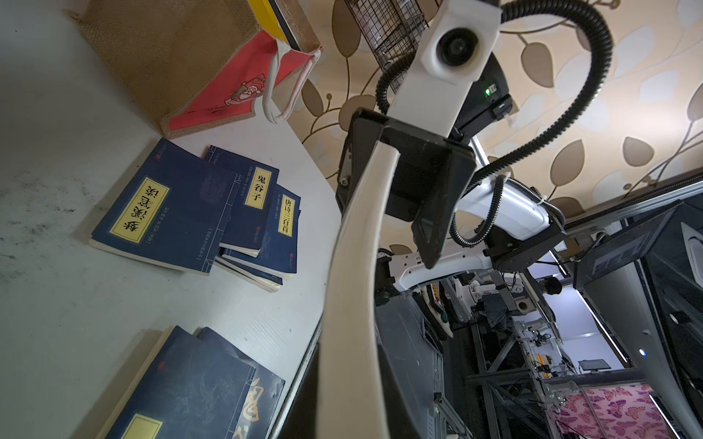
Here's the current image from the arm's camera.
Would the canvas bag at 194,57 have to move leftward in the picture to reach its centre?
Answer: No
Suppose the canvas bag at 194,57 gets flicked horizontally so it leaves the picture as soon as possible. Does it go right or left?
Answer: Left
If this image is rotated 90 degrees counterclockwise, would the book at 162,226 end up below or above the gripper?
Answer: Below
